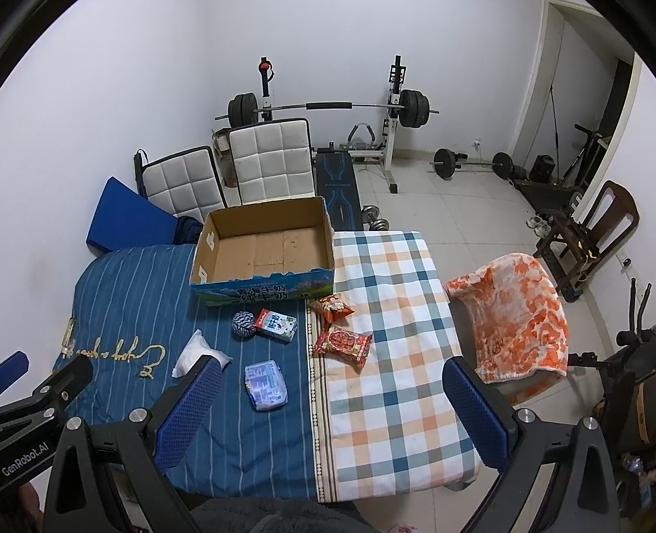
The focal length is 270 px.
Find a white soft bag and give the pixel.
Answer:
(195, 356)

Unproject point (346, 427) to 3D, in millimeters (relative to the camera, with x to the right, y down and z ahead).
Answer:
(42, 357, 514)

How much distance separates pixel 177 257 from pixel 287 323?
48.2cm

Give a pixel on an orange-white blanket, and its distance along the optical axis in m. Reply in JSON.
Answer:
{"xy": [519, 317], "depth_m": 0.646}

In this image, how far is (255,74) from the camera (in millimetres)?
1868

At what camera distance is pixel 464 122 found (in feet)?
7.64

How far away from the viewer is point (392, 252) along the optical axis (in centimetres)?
82.0

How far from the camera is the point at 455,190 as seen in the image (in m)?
2.38

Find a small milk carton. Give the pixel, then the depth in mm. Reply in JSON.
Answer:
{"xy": [277, 324], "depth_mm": 648}

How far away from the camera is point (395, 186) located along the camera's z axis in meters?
2.26

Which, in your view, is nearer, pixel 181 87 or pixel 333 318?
pixel 333 318

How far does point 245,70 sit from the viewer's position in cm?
182.9

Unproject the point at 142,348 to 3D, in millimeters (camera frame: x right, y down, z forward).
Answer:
(-548, 232, 613)

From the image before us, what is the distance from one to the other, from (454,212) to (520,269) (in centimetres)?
164.2

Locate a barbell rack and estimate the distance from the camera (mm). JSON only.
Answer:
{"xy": [332, 106], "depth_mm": 1899}

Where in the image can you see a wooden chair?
[593,235]

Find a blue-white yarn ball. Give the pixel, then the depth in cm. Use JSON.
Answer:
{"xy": [243, 323], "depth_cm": 62.7}

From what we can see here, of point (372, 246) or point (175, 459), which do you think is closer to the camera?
point (175, 459)

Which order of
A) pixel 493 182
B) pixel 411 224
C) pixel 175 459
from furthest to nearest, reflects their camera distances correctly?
1. pixel 493 182
2. pixel 411 224
3. pixel 175 459

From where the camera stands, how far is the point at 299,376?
59.3 centimetres

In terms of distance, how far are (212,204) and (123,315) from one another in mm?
815

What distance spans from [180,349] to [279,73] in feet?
7.67

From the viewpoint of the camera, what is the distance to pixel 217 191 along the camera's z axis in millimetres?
1271
